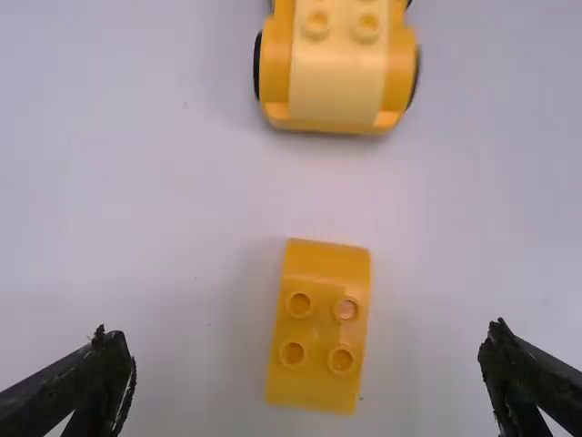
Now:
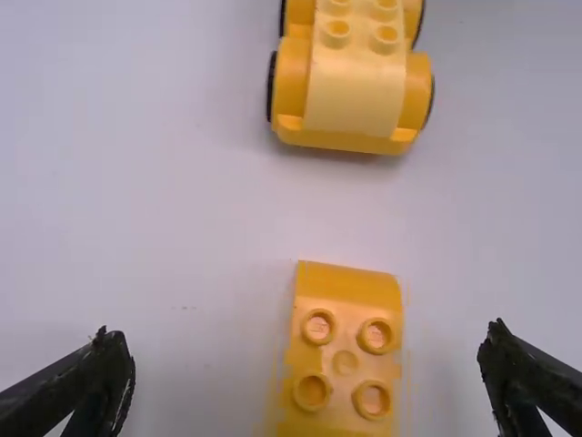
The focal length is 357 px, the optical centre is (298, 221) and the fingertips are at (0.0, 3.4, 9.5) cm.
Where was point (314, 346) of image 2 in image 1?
[294, 318]
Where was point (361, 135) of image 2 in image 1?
[344, 121]
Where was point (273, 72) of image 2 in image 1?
[259, 54]
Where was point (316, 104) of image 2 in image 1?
[299, 95]
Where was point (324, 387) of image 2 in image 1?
[302, 350]
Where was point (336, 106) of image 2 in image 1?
[317, 96]
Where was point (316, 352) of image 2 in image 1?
[296, 323]
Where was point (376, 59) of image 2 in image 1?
[355, 51]
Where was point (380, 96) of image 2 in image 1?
[360, 87]
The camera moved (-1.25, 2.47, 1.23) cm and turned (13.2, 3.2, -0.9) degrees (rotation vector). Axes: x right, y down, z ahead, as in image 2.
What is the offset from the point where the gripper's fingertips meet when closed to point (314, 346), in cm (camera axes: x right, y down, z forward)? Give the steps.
In image 1: (294, 318)
Lens distortion: small
Without the rotation = (294, 318) rotated by (-13.2, -3.2, 0.9) degrees = (270, 414)
Parallax in y = 414 − 346 = 68 px
Pixels from centre = 414 − 221 = 193 px
Depth = (focal length × move down − pixels from centre × move ahead) ÷ parallax = (357 × 2.47 − 193 × 1.23) ÷ 68 = (881.79 − 237.39) ÷ 68 = 644.4 ÷ 68 = 9.5 cm
Right of the camera = (x − centre x) × depth ÷ focal length = (314 − 298) × 9.5 ÷ 357 = 0.4 cm
Down from the camera = (y − centre y) × depth ÷ focal length = (346 − 221) × 9.5 ÷ 357 = 3.3 cm
From the fingertips = (right, down, depth) − fingertips = (0.4, 3.3, 9.5) − (0.0, 3.4, 9.5) = (0.4, -0.1, 0.0) cm
Would the fingertips close on that exact spot? yes
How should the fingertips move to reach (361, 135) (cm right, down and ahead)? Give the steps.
In image 1: (344, 121)
Lens distortion: small
Without the rotation = (344, 121) rotated by (-13.2, -3.2, 0.9) degrees = (323, 207)
Parallax in y = 207 − 135 = 72 px
Pixels from centre = 207 − 221 = -14 px
Depth = (focal length × move down − pixels from centre × move ahead) ÷ parallax = (357 × 2.47 − (-14) × 1.23) ÷ 72 = (881.79 − (-17.22)) ÷ 72 = 899.01 ÷ 72 = 12.5 cm
Right of the camera = (x − centre x) × depth ÷ focal length = (361 − 298) × 12.5 ÷ 357 = 2.2 cm
Down from the camera = (y − centre y) × depth ÷ focal length = (135 − 221) × 12.5 ÷ 357 = -3.0 cm
From the fingertips = (right, down, depth) − fingertips = (2.2, -3.0, 12.5) − (0.0, 3.4, 9.5) = (2.2, -6.4, 3.0) cm
Would the fingertips close on that exact spot? no
